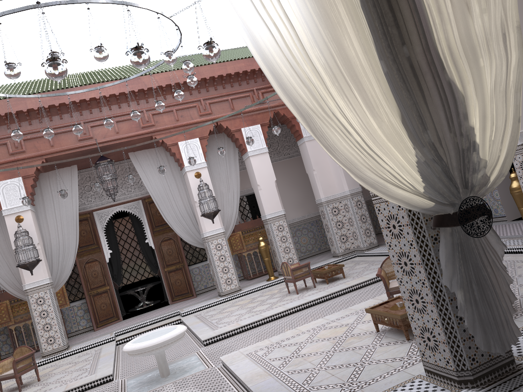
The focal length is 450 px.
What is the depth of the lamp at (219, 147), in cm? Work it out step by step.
Edges: (214, 123), (220, 156)
True size ≈ 32.7 cm
Size in pixels = √((220 − 214)² + (156 − 123)²) = 34 px
Distance = focal length × true size / size in pixels = 450 × 32.7 / 34 = 432.8 cm
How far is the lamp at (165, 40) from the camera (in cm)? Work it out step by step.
Edges: (157, 14), (175, 63)
True size ≈ 31.9 cm
Size in pixels = √((175 − 157)² + (63 − 14)²) = 52 px
Distance = focal length × true size / size in pixels = 450 × 31.9 / 52 = 276.1 cm
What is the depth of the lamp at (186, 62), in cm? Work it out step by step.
Edges: (176, 26), (192, 73)
True size ≈ 32.9 cm
Size in pixels = √((192 − 176)² + (73 − 26)²) = 50 px
Distance = focal length × true size / size in pixels = 450 × 32.9 / 50 = 296.1 cm
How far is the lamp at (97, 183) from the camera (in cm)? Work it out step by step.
Edges: (90, 157), (96, 190)
True size ≈ 32.7 cm
Size in pixels = √((96 − 90)² + (190 − 157)²) = 34 px
Distance = focal length × true size / size in pixels = 450 × 32.7 / 34 = 432.8 cm
